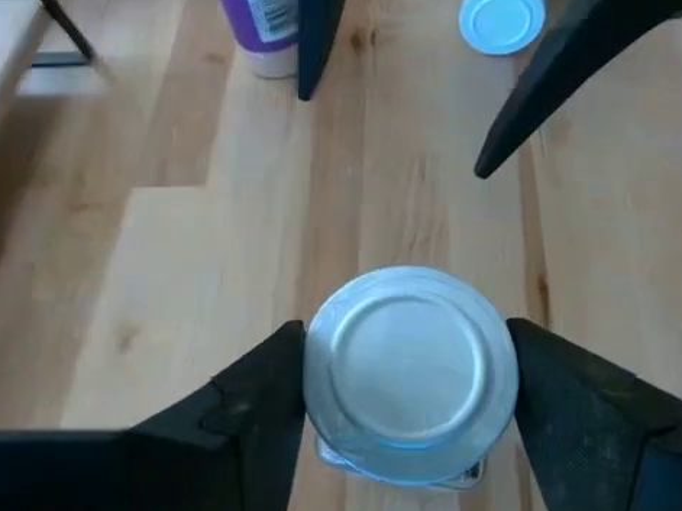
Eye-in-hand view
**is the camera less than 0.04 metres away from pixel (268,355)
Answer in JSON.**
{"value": false}

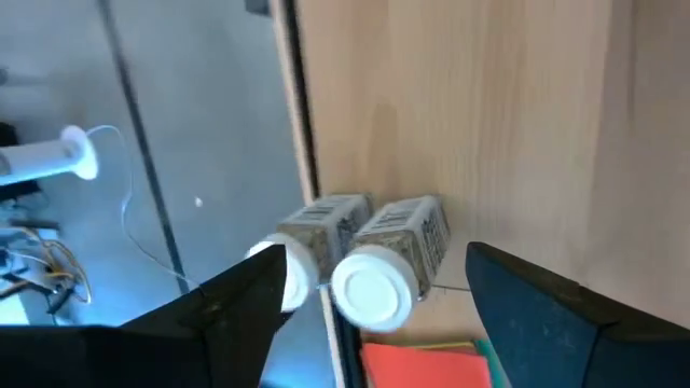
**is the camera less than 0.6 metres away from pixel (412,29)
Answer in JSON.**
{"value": true}

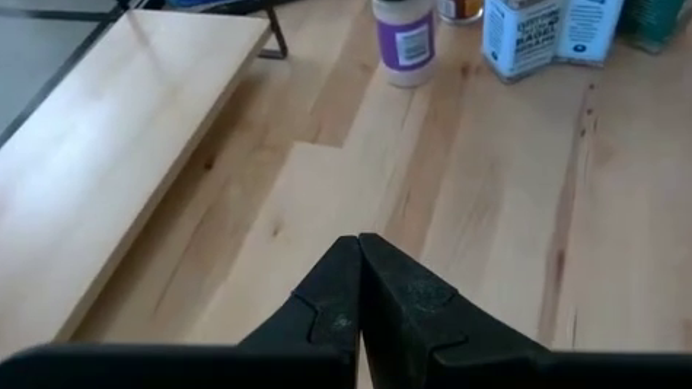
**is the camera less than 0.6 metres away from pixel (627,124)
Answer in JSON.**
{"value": true}

